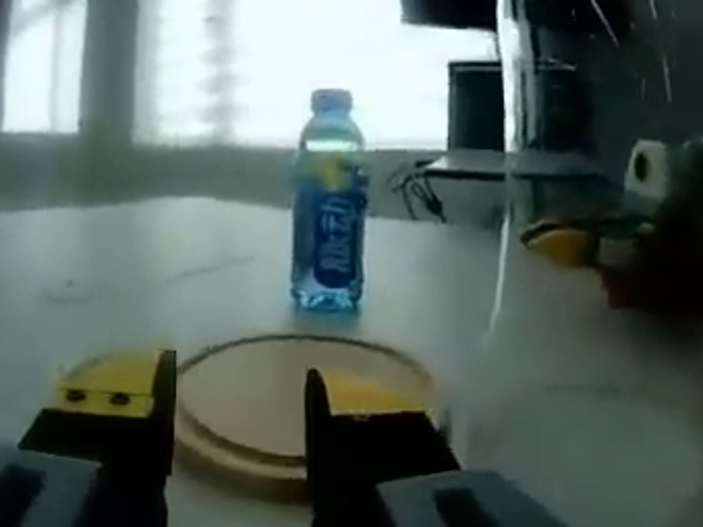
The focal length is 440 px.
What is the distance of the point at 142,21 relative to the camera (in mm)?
1953

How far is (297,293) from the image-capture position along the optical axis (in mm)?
440

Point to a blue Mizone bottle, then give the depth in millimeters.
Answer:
(328, 204), 404 millimeters

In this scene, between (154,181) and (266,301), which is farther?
(154,181)

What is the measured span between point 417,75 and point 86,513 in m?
1.54

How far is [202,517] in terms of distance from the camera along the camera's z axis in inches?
6.31

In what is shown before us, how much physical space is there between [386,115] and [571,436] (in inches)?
55.66

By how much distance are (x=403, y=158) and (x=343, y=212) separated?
3.790ft

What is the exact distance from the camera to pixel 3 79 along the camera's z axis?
9.471 ft

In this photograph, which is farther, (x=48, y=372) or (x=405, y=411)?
(x=48, y=372)

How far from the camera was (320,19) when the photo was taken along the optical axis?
1.52 meters

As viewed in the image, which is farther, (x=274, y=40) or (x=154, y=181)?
(x=154, y=181)

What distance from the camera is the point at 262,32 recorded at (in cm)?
164.3

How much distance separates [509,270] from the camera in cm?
59.0

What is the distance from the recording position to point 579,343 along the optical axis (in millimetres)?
345

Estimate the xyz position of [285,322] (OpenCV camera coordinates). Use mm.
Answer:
(-59, 55, 401)

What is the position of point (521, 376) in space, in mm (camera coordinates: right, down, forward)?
(127, 87, 301)

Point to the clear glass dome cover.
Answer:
[637,102]

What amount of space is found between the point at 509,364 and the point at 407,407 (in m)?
0.25
